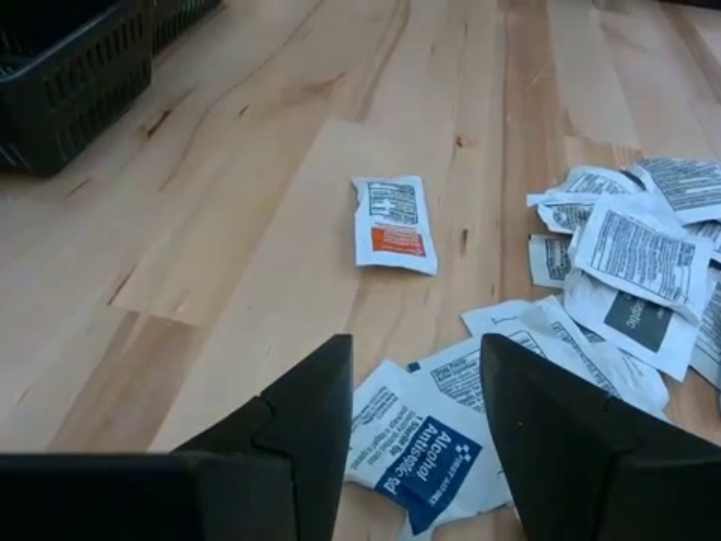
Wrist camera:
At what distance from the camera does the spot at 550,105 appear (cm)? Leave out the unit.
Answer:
29.8
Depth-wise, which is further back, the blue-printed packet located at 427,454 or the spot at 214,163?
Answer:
spot at 214,163
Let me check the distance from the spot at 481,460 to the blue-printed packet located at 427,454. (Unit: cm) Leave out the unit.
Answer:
1.5
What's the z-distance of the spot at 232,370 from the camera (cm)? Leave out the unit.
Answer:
15.7
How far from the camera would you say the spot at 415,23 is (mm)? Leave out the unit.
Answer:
372
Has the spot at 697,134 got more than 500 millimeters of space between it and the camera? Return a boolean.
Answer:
False
